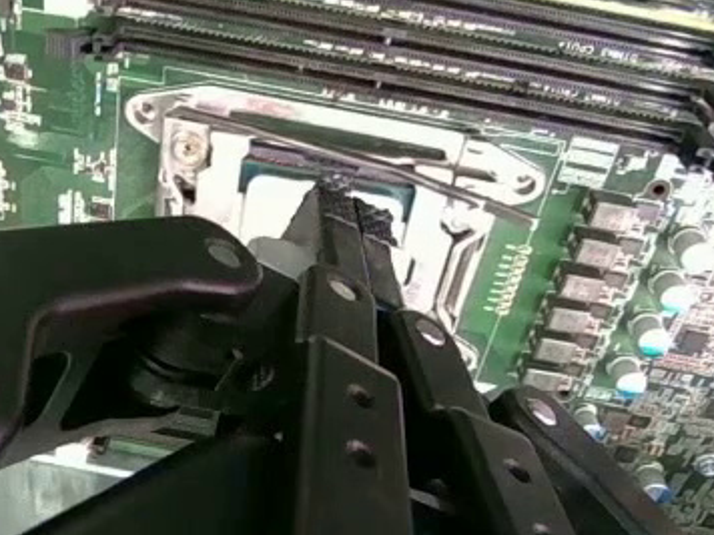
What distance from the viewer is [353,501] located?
7.4 centimetres

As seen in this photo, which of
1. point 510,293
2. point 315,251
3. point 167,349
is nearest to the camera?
point 167,349

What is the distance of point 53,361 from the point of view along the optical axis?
9.0 centimetres

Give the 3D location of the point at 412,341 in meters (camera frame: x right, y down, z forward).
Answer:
(0.008, 0.011, 0.120)

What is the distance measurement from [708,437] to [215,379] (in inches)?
7.28

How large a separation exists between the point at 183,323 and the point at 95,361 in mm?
13

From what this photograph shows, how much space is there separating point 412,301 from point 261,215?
46mm

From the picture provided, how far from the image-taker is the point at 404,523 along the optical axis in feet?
0.25

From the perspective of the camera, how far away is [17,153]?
0.20 meters

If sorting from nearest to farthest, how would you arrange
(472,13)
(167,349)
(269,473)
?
(269,473), (167,349), (472,13)

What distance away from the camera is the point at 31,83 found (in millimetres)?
188

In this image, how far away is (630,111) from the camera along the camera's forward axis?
189mm

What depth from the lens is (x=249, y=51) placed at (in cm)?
17.8

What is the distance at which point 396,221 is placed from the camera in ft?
0.65

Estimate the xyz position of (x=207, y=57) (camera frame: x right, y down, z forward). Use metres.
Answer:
(-0.034, -0.048, 0.180)

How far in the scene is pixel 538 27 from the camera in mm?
176

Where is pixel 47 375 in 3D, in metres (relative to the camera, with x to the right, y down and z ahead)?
(-0.036, 0.013, 0.090)

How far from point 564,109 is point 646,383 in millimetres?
90

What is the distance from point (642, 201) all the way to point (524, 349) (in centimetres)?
5.1

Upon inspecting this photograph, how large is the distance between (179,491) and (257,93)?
0.13 metres

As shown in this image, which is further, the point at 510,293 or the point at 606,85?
the point at 510,293

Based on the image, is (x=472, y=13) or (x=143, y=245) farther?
(x=472, y=13)

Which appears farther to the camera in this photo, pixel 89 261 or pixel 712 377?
pixel 712 377
